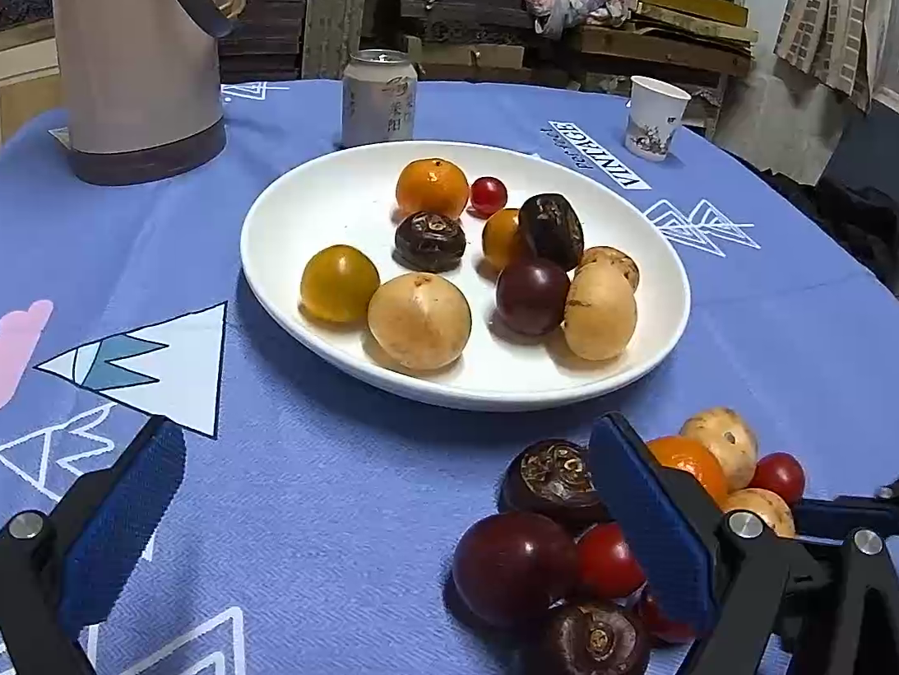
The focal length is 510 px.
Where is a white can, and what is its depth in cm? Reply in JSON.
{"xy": [378, 81], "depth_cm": 39.7}
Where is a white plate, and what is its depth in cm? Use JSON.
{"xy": [328, 200], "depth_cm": 33.5}
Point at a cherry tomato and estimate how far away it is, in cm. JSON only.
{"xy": [607, 564], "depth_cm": 13.5}
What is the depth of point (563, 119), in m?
0.582
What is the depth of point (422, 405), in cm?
22.2
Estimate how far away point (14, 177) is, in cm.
38.3
